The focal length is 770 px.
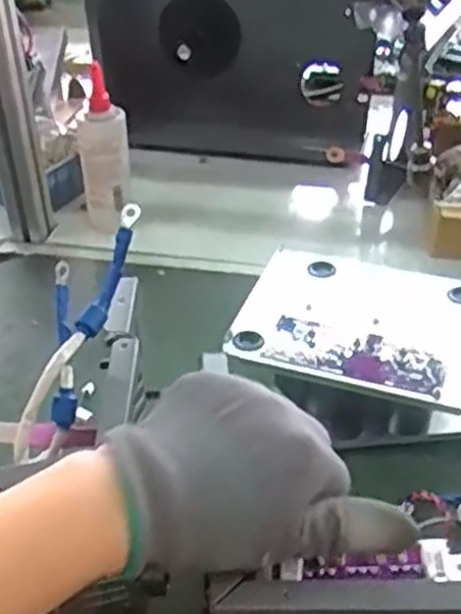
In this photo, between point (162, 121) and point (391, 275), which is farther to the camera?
point (162, 121)

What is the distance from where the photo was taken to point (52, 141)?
94.1cm

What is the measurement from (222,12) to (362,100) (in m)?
0.21

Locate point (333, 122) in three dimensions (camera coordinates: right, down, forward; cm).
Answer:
(13.7, -24.5, 106.5)

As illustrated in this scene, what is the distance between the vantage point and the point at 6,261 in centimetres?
83.5

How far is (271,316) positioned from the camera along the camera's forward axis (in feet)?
2.03

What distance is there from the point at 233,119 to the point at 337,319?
20.77 inches

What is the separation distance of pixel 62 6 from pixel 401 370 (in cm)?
160.9

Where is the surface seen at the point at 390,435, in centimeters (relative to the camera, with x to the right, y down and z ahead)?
(12.4, 10.0, 59.2)

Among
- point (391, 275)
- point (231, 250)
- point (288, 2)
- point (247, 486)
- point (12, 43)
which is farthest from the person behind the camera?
point (288, 2)

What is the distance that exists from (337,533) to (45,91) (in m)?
0.92

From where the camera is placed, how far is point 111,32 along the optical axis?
1.00m

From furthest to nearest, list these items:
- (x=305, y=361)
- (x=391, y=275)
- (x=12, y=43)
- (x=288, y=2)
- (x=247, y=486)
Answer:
(x=288, y=2) → (x=12, y=43) → (x=391, y=275) → (x=305, y=361) → (x=247, y=486)

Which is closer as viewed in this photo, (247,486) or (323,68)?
(247,486)

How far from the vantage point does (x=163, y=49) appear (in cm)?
103.5

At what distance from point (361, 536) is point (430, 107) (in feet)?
2.44

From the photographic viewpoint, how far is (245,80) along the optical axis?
106.2 centimetres

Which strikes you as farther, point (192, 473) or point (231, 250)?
point (231, 250)

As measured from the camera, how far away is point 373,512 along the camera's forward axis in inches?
13.07

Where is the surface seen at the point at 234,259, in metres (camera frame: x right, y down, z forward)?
(0.004, -0.053, 0.888)

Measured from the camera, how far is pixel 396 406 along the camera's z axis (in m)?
0.58

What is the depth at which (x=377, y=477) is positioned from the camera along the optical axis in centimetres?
58.8

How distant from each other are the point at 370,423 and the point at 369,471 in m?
0.04
